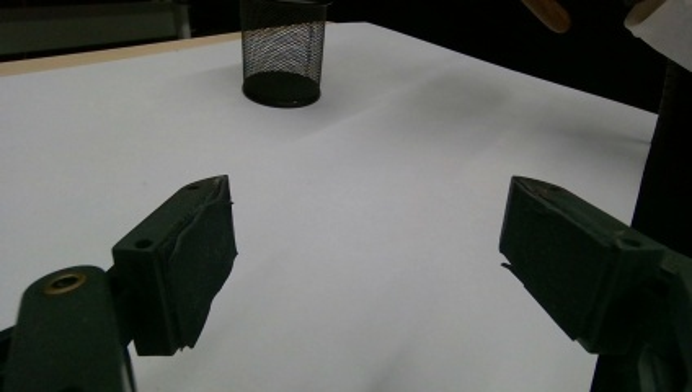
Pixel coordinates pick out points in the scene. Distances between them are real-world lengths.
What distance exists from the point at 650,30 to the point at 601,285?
1.230 ft

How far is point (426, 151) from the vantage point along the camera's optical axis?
1.072 ft

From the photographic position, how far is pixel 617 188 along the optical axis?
322mm

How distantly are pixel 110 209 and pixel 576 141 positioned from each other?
443mm

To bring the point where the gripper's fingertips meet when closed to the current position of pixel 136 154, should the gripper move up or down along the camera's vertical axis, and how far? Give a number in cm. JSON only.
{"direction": "up", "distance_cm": 3.3}

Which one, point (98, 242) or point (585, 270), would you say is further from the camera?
point (98, 242)

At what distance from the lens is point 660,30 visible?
315 millimetres

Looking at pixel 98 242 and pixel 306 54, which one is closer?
pixel 98 242

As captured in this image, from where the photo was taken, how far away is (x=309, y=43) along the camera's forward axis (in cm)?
32.6

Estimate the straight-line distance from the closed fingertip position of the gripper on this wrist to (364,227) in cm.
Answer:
12.5

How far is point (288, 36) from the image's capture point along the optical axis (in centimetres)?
31.3

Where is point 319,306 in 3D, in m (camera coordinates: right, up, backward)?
(-0.014, -0.057, -0.184)

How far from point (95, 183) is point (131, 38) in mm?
1712

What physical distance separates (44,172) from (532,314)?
319mm

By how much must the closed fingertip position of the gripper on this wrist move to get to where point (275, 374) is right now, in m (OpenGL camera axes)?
(-0.041, -0.076, -0.042)

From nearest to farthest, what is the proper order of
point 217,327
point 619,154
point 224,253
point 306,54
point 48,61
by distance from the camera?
point 224,253 < point 217,327 < point 306,54 < point 619,154 < point 48,61

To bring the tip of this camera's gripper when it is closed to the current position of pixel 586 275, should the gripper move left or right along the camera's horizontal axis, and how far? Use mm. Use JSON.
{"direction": "right", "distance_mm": 40}

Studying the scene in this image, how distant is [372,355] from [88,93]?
1.127 feet

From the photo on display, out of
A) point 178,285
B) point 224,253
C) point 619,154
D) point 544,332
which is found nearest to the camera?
point 178,285

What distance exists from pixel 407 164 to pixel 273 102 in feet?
0.484

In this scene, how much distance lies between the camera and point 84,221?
8.13 inches

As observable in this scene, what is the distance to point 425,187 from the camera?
281 millimetres

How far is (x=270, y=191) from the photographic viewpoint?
25.1 cm

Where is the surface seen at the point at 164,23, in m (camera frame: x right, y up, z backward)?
(-0.854, 0.810, -1.651)

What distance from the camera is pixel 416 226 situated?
24.3 centimetres

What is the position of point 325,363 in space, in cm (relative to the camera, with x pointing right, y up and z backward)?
(-0.9, -7.6, -16.1)

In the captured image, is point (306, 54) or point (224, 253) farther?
point (306, 54)
